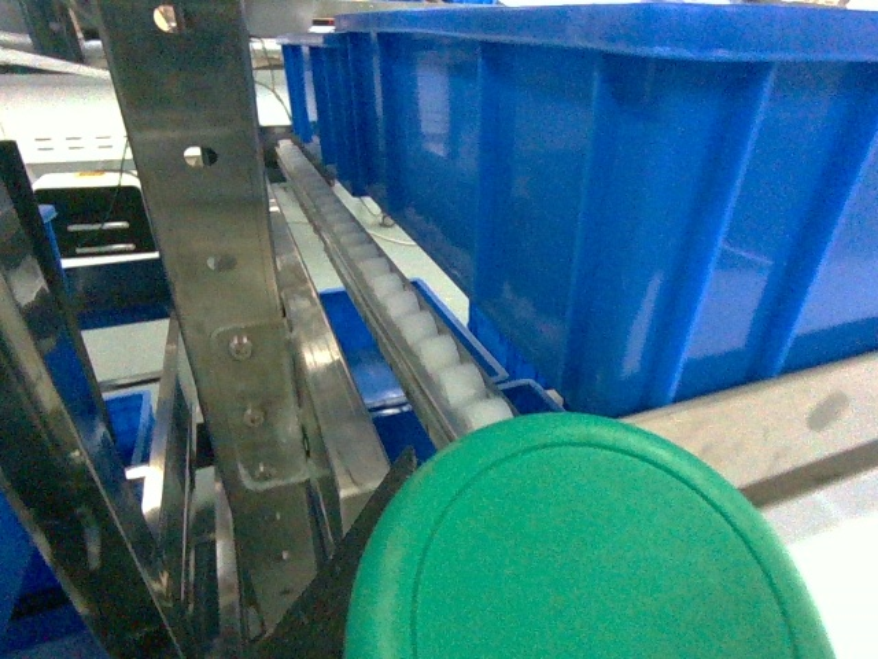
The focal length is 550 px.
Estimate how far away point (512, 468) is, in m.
0.07
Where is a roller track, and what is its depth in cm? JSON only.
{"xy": [412, 331], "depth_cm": 36.0}
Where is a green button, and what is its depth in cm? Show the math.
Location: (582, 548)
Edge pixels: (371, 536), (777, 536)
Apparent size = 777 - 371 = 406 px
True size: about 5.1 cm
Depth = focal length * true size / apparent size = 550 * 5.1 / 406 = 6.9 cm
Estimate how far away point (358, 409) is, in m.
0.25
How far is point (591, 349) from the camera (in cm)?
23.8
